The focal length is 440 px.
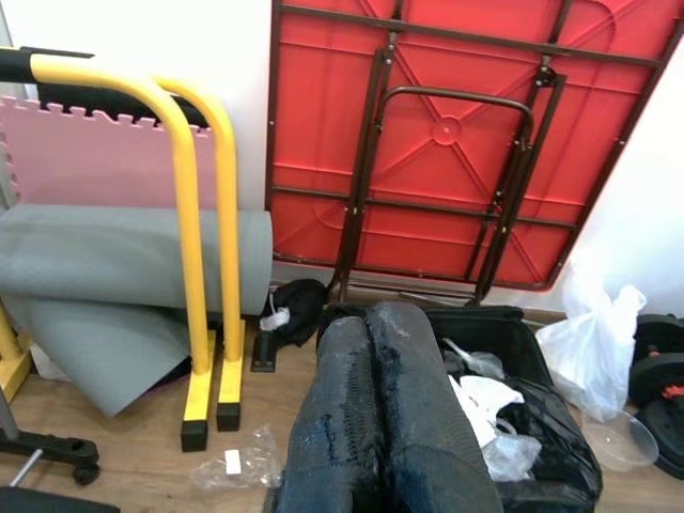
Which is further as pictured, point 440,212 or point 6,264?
point 440,212

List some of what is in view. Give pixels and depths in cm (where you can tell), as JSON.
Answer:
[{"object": "black open bag", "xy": [525, 429], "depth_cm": 89.3}, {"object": "pink foam mat", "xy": [97, 160]}, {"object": "clear plastic wrapper", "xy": [239, 465]}]

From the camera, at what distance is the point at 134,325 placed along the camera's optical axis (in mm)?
996

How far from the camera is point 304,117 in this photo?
1027 millimetres

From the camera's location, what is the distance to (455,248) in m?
1.226

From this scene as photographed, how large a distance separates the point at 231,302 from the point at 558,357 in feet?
3.003

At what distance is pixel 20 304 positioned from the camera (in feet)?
2.962

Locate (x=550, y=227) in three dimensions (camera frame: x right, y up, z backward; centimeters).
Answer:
(56.1, 7.9, -119.8)

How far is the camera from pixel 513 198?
1084mm

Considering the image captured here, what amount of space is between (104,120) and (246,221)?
0.408m

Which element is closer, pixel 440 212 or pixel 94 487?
pixel 94 487

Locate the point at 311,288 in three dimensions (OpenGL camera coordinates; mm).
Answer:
(-111, -98, -1313)

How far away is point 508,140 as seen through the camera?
1061 millimetres

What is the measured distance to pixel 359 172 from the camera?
1.037m

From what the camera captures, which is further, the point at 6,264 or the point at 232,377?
the point at 232,377

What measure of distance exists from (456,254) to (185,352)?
2.535 feet

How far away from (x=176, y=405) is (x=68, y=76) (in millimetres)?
750

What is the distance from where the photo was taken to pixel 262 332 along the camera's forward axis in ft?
3.927
